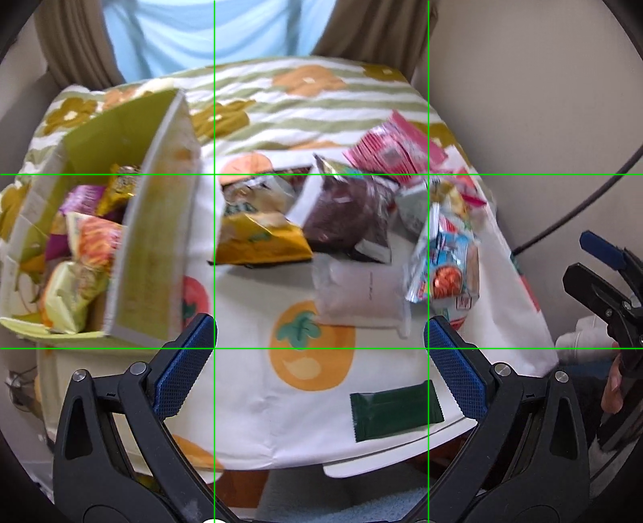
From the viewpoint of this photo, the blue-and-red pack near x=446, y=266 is 21.7cm away.
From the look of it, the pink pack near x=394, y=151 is 29.7cm from the camera.
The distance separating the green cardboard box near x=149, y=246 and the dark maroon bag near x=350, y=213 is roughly 19.2cm.
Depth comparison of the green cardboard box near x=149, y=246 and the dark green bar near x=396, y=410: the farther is the dark green bar.
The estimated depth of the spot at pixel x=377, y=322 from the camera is 23.8cm.
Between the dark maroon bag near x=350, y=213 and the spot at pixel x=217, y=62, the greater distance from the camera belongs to the spot at pixel x=217, y=62.
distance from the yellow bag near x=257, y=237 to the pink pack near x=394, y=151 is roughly 20.6cm
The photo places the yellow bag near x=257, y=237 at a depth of 22.0cm.
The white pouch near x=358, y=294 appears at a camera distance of 23.7cm.
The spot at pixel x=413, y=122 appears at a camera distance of 74.6cm.
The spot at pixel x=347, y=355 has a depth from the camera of 23.9cm.
